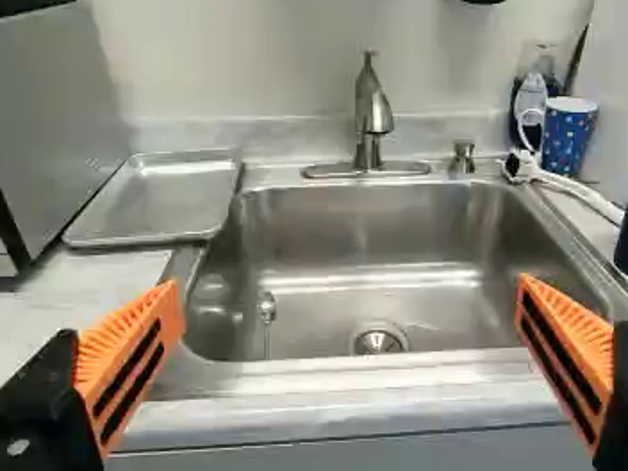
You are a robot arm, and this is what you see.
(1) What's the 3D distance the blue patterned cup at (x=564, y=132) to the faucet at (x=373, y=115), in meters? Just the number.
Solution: 0.389
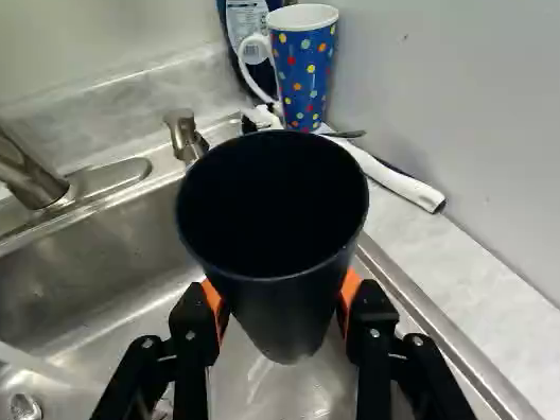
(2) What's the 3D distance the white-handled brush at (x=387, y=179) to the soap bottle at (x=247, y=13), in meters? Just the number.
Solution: 0.282
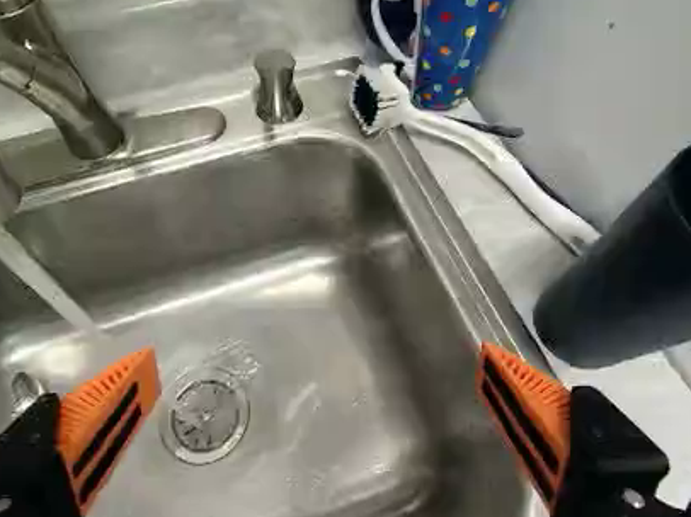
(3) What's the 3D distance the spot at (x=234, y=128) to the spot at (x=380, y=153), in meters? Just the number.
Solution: 0.162
